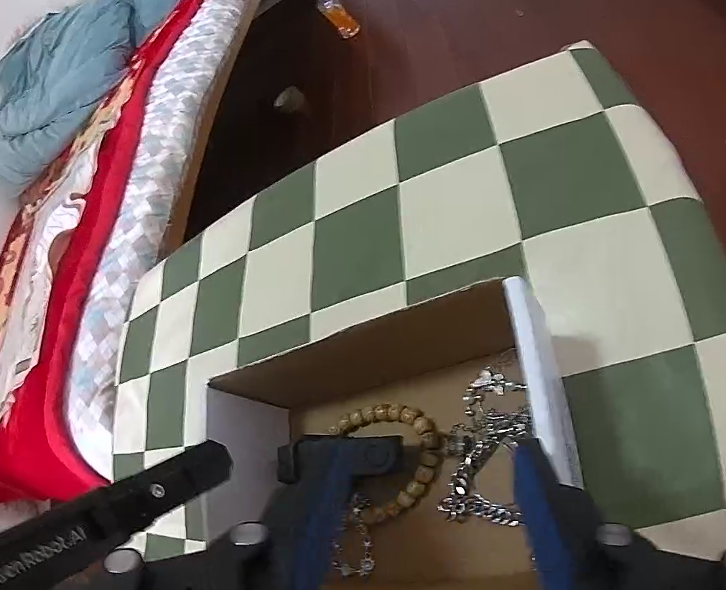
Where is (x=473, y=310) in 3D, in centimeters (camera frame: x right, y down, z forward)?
(4.7, 0.6, 18.4)

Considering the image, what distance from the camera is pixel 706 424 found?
0.490 ft

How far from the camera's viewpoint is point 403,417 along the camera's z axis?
23.5 centimetres

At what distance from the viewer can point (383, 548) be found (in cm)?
21.7

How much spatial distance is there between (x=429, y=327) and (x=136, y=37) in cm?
204.2

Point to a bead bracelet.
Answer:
(412, 422)

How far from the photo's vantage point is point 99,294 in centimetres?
56.5

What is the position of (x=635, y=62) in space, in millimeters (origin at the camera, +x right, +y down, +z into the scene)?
(568, -535, 739)

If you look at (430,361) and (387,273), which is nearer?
(430,361)

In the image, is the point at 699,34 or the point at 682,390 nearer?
the point at 682,390

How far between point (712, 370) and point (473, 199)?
17.5cm

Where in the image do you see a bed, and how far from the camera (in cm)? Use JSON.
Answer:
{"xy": [95, 220], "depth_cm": 65.0}

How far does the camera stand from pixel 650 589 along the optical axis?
0.050 meters

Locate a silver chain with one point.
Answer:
[483, 458]

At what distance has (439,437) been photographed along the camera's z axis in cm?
22.3

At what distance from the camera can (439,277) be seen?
0.264 meters

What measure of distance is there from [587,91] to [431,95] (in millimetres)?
856

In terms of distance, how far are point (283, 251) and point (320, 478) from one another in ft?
0.913

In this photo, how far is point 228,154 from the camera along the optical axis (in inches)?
58.97

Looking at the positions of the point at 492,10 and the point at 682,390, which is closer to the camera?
the point at 682,390
